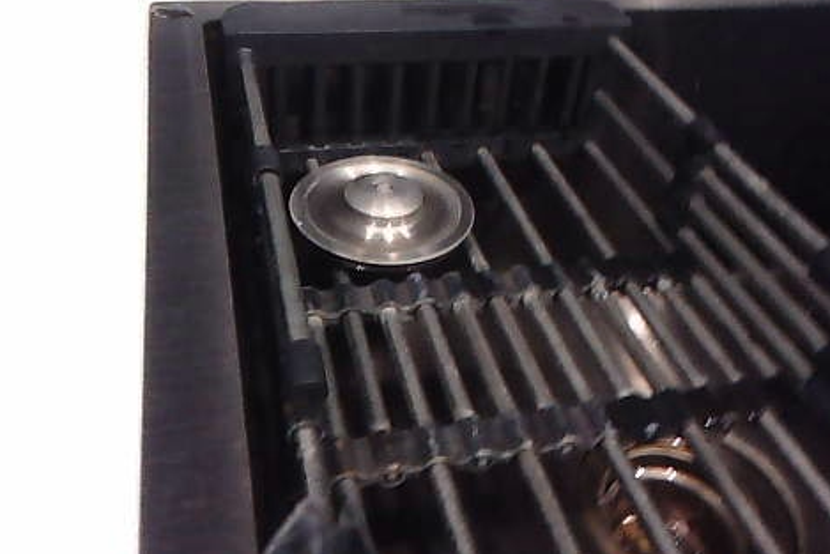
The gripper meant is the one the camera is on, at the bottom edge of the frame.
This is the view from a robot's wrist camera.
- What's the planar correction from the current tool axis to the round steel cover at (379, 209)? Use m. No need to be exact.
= 0.01 left, 0.10 down
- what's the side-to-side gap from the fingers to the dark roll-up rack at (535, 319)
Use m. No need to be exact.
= 0.06 right
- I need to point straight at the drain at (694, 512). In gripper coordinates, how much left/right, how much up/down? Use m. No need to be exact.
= 0.17 right, 0.29 down
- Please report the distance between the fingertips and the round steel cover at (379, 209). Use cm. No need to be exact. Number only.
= 27
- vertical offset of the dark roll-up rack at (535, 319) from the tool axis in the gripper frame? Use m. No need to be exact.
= 0.12 down
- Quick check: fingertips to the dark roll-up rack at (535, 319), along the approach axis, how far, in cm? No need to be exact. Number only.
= 21
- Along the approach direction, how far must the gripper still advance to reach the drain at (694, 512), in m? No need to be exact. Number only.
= 0.25
